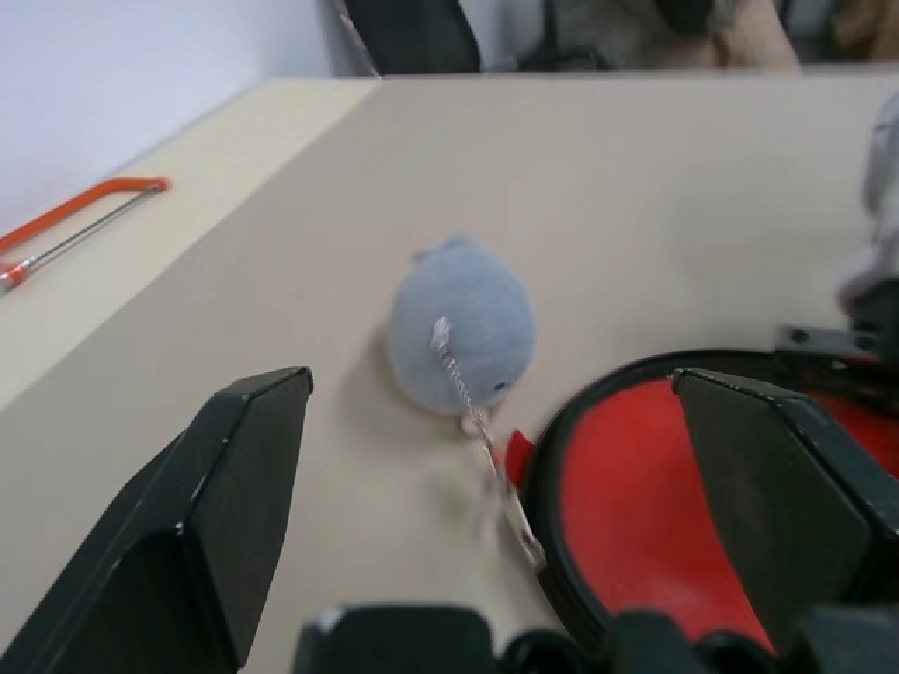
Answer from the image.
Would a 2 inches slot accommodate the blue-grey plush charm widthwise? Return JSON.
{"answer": false}
